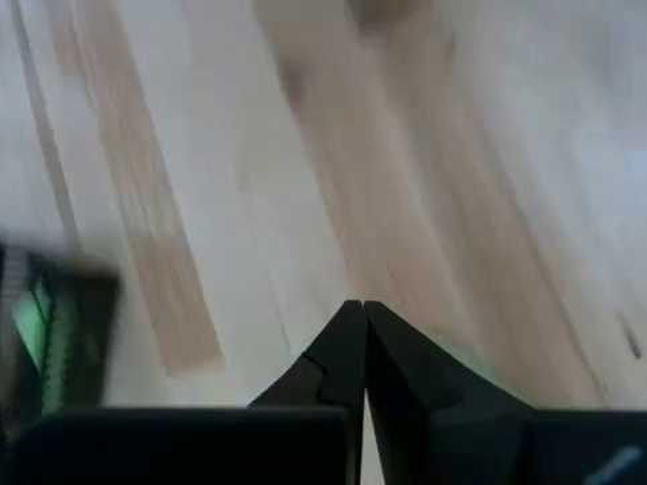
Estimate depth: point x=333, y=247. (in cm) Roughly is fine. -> 20 centimeters from the camera.
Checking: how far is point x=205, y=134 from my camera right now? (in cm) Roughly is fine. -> Maybe 24 centimeters.
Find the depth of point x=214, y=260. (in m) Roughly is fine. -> Somewhere near 0.24 meters.
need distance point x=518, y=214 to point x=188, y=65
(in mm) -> Estimated: 192 millimeters.
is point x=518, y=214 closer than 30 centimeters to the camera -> Yes.
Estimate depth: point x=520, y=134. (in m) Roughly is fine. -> The camera is 0.17 meters from point x=520, y=134.
